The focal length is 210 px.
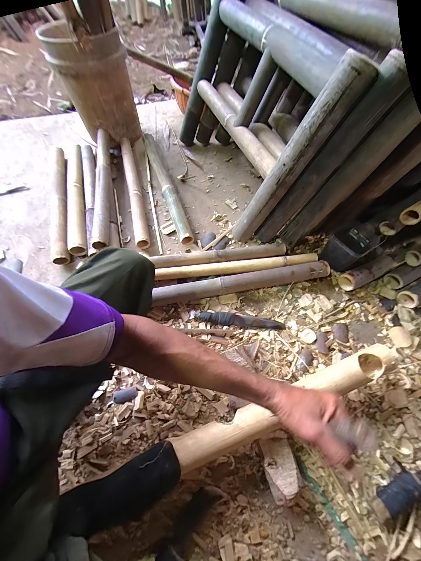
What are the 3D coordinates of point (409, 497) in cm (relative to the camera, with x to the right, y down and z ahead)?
(41.9, 45.7, 44.0)

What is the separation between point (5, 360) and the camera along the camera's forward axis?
182 mm

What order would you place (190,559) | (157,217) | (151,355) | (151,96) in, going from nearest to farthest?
1. (151,355)
2. (190,559)
3. (157,217)
4. (151,96)

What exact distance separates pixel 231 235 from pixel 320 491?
72.9 cm

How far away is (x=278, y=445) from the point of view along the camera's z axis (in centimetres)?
48.2

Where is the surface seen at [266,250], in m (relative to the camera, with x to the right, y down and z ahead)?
(0.191, -0.101, 0.709)

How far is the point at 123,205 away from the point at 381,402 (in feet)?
3.573

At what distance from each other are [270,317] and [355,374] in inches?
9.69

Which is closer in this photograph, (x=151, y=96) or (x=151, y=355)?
(x=151, y=355)

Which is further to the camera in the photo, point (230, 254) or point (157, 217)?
point (157, 217)

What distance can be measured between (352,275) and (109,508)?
31.14 inches

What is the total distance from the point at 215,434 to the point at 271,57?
950 millimetres

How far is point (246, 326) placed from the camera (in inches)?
24.95

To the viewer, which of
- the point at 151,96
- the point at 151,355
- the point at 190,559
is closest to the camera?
the point at 151,355

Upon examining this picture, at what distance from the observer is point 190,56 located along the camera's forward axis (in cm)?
152.4

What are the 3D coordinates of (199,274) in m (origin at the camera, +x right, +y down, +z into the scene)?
(-0.037, -0.019, 0.685)

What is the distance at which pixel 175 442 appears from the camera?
454 millimetres

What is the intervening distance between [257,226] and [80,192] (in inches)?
28.21

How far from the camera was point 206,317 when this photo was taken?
0.629m

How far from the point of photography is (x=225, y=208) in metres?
0.843

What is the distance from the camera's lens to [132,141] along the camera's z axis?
1.049 metres

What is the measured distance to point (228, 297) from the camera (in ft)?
2.197
